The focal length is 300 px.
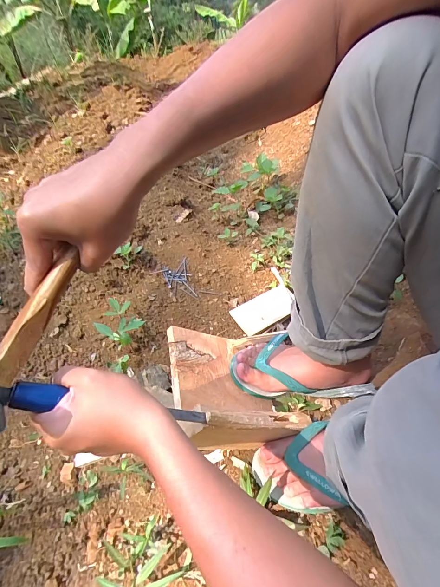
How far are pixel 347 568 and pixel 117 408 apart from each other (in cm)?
37.4

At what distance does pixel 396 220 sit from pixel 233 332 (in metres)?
0.410

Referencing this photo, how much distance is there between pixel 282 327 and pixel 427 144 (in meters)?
0.460

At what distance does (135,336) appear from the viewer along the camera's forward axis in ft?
2.072

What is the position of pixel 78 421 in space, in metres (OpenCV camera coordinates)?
(-0.123, 0.112, 0.261)

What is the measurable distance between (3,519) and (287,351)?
0.570 meters

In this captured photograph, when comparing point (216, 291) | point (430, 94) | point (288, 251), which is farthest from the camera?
point (288, 251)

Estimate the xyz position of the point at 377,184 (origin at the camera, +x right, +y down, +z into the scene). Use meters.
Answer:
(0.145, -0.100, 0.275)

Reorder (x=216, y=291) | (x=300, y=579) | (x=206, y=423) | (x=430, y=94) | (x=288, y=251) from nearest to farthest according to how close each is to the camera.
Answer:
(x=300, y=579) < (x=430, y=94) < (x=206, y=423) < (x=216, y=291) < (x=288, y=251)

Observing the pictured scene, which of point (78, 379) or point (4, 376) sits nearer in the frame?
point (4, 376)

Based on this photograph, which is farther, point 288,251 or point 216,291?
point 288,251

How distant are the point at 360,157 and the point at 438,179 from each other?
0.213ft

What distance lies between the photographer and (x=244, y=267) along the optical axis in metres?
0.792

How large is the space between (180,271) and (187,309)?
102 millimetres

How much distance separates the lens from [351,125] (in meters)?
0.265

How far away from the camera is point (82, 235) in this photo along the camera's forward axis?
9.44 inches

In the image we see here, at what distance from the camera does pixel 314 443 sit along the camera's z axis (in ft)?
1.475

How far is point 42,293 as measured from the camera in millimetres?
256

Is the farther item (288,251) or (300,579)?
(288,251)

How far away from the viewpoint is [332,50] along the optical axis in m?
0.262

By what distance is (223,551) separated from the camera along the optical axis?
0.629 feet

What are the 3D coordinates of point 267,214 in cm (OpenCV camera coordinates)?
(15.0, -24.9, 94.4)

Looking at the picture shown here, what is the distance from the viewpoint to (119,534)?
45.8 centimetres
